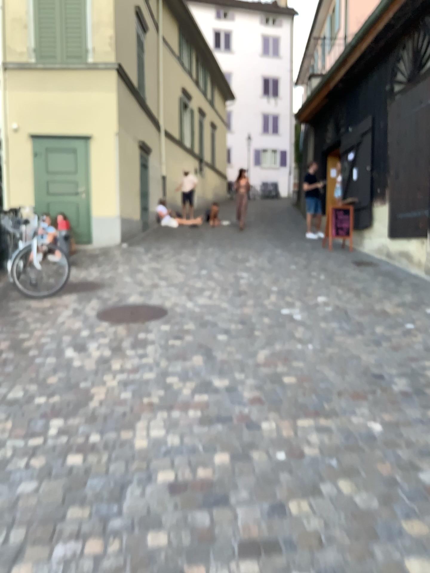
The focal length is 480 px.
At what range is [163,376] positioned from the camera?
3480 mm

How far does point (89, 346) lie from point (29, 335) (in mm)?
671

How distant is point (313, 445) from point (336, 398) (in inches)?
25.6

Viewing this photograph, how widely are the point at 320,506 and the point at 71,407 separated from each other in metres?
1.62

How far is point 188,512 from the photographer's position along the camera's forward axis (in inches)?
79.1

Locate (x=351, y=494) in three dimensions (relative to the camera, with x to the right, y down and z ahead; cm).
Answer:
(61, 95, 214)

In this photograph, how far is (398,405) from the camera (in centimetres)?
302

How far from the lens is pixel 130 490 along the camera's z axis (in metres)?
2.16

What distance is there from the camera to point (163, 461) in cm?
238

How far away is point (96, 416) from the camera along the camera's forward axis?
9.38ft

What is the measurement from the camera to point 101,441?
2582mm

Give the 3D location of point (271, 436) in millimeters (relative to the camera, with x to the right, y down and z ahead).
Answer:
(307, 845, 2621)

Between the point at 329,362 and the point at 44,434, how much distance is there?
2.14 metres

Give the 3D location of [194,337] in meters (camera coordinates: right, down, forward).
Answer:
(-0.17, 0.52, 4.38)

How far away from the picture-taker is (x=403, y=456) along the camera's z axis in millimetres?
2439

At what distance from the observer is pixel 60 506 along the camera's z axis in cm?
206

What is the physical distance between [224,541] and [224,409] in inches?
43.8
